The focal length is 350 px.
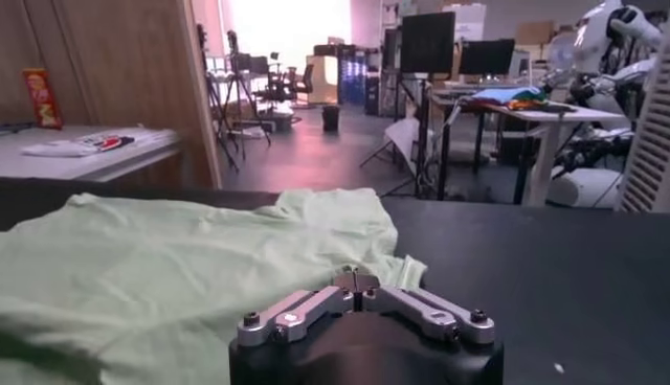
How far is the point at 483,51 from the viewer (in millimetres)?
3510

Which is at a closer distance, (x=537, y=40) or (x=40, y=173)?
(x=40, y=173)

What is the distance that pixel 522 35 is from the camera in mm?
5960

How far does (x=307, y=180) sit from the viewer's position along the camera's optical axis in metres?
3.199

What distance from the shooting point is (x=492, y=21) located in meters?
6.216

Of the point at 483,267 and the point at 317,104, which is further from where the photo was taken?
the point at 317,104

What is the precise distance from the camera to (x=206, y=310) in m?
0.322

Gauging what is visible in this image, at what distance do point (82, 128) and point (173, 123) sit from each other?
314mm

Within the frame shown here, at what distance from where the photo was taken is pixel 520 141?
350.0 centimetres

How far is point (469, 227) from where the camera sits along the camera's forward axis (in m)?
0.472

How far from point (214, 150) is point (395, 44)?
7.180 ft

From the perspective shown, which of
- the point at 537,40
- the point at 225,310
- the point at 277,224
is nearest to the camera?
the point at 225,310

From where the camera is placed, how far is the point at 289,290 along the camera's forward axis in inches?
13.76

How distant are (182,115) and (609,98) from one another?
7.943 ft

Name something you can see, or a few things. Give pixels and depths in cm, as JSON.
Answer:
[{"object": "shirt", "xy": [179, 262], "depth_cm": 40.3}]

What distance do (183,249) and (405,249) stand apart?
0.903ft

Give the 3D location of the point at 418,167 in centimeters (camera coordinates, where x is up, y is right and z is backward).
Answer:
(20.1, 54.2, -231.2)

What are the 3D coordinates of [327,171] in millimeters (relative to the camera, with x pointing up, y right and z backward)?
(268, -102, -3445)
